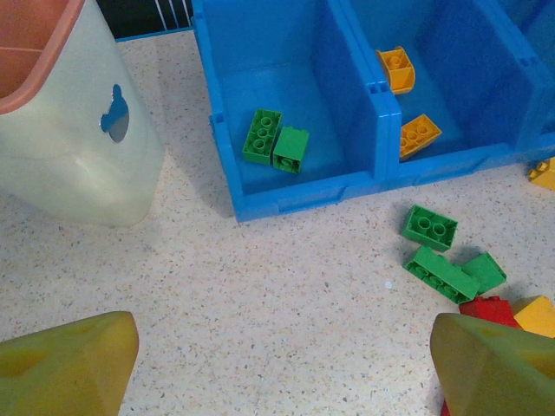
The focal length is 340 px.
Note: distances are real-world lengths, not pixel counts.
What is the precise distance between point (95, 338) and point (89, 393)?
0.46 inches

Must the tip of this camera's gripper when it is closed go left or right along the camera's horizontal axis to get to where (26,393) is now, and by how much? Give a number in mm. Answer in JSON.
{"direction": "left", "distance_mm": 43}

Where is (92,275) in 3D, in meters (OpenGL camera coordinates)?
(-0.194, -0.071, -0.352)

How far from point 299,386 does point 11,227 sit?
354mm

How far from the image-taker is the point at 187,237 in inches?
14.50

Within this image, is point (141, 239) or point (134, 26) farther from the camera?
point (134, 26)

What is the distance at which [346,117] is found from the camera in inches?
14.54

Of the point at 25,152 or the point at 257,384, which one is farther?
the point at 257,384

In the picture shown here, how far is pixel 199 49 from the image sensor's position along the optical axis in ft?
1.112

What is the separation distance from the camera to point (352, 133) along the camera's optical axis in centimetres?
36.1

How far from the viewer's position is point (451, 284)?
12.45 inches

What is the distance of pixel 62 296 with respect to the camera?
0.343 meters

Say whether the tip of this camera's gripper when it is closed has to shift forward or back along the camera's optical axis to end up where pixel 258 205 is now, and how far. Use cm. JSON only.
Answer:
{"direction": "forward", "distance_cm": 23.3}

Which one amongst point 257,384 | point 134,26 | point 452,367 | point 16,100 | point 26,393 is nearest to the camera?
point 26,393

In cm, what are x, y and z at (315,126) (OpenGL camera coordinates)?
(4.7, 10.1, -42.2)

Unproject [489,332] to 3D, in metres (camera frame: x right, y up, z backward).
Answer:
(0.049, -0.029, -0.077)

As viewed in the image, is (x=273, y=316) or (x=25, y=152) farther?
(x=273, y=316)

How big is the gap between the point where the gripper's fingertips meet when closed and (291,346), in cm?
25.2

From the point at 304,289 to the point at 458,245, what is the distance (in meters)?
0.174

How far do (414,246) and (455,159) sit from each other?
0.101m

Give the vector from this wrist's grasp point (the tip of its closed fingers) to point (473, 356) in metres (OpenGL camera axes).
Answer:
(0.042, 0.001, 0.019)

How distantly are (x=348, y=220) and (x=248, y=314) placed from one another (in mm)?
147

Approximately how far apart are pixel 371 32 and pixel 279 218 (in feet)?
0.932

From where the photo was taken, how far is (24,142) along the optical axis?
21.4 centimetres

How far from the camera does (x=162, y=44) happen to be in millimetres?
485

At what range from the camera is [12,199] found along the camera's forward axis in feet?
1.267

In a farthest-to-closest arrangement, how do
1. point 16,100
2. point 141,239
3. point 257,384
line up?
1. point 141,239
2. point 257,384
3. point 16,100
